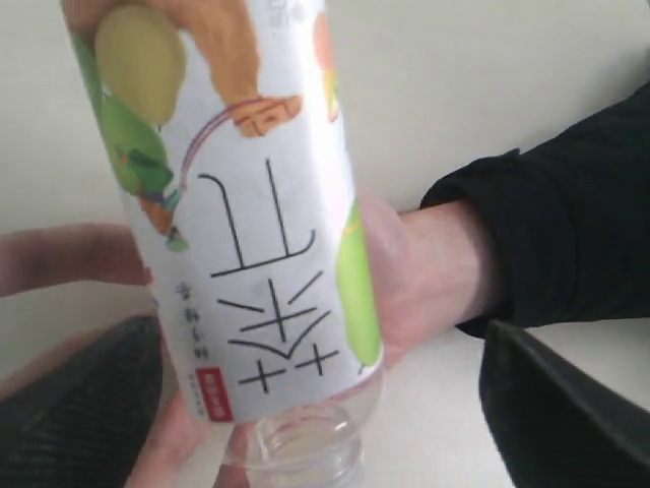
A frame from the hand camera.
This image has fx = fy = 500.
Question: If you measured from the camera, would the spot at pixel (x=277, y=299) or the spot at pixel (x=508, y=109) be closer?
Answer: The closer one is the spot at pixel (x=277, y=299).

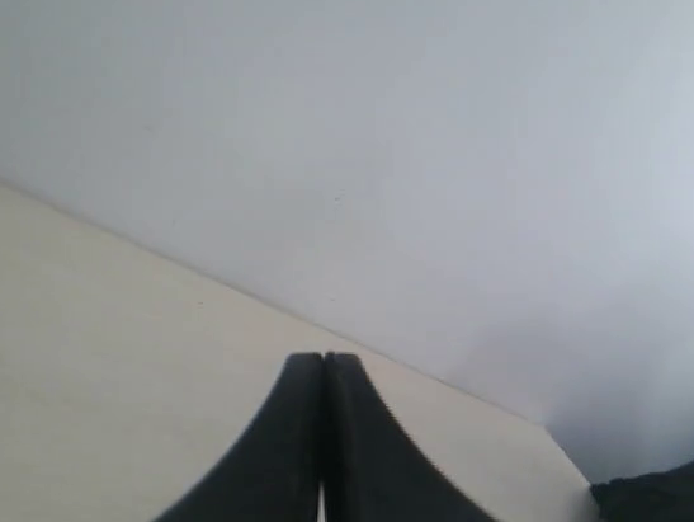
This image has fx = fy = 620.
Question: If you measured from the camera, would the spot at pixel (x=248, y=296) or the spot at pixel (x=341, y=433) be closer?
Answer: The closer one is the spot at pixel (x=341, y=433).

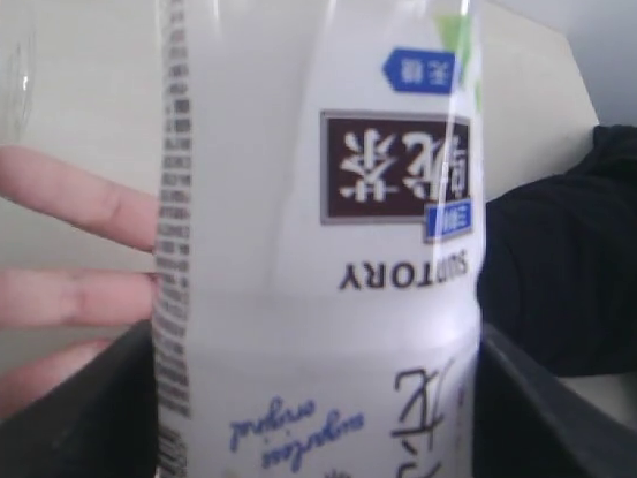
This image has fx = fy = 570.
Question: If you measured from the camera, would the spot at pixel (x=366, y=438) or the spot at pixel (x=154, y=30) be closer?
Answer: The closer one is the spot at pixel (x=366, y=438).

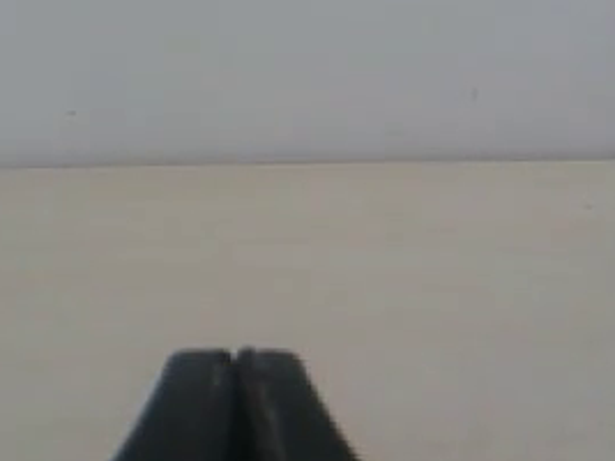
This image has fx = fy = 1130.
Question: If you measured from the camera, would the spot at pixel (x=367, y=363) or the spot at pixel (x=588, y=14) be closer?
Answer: The closer one is the spot at pixel (x=367, y=363).

